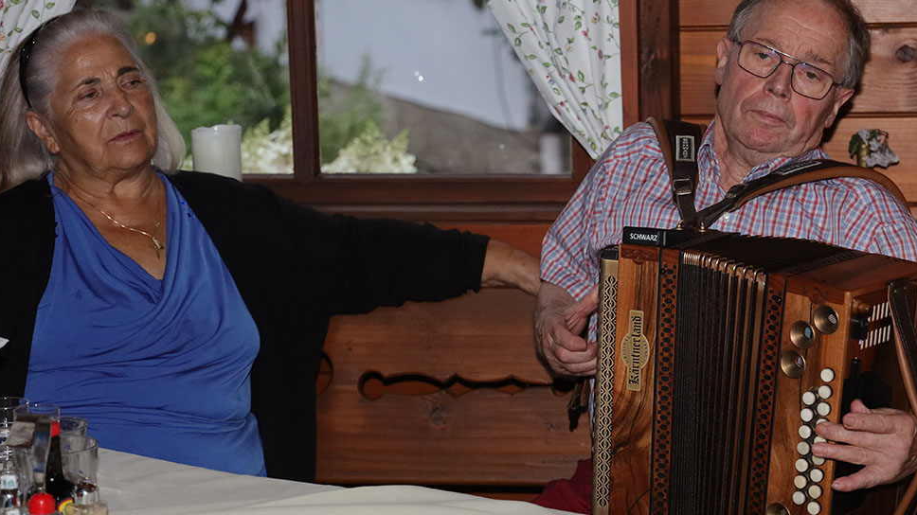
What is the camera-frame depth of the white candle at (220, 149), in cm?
257.8
